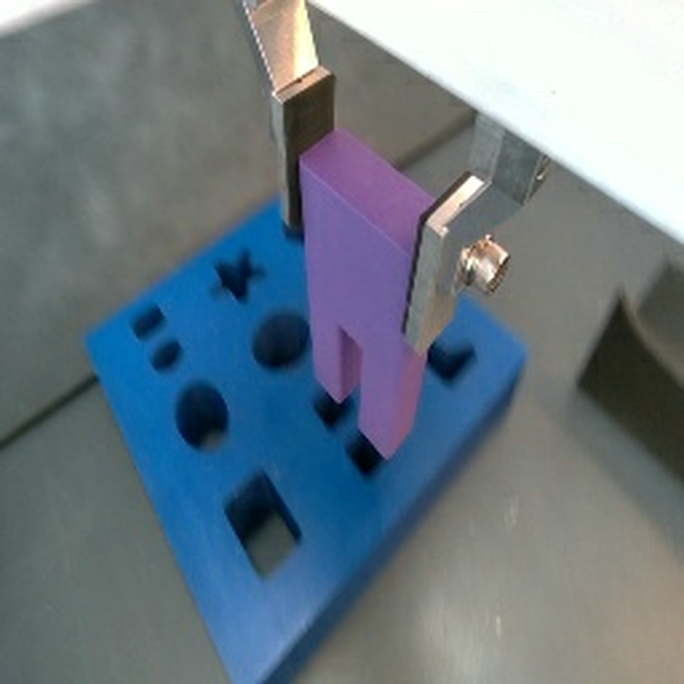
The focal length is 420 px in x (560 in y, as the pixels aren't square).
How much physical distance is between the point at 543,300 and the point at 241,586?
0.989 feet

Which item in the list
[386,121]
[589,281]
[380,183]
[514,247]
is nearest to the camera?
[380,183]

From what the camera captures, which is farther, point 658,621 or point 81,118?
point 81,118

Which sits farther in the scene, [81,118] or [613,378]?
[81,118]

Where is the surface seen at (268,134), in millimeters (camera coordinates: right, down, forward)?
(-63, -153, 405)

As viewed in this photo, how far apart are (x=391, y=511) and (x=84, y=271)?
0.290 m

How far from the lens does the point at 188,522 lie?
0.237 metres

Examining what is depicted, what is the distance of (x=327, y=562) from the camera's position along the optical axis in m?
0.222

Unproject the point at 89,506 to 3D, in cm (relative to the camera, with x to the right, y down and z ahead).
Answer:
(-17.7, 8.8, 30.1)

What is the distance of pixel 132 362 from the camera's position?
0.297m

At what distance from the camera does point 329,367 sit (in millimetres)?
207

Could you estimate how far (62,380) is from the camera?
34.2cm

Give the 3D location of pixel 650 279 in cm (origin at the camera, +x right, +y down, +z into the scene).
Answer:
(28.2, -4.4, 36.9)

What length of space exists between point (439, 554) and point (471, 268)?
19.8 centimetres

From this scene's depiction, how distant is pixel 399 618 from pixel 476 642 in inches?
1.78

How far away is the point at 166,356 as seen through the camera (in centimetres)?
31.0

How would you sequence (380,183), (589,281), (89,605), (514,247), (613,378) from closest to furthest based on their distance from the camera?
(380,183) → (89,605) → (613,378) → (589,281) → (514,247)

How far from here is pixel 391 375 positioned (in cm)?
16.4

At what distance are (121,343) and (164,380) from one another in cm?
4.8

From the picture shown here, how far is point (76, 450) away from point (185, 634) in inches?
5.85

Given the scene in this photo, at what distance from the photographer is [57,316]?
34.0 centimetres

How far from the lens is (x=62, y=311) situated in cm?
34.1

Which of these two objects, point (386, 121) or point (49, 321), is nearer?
point (49, 321)
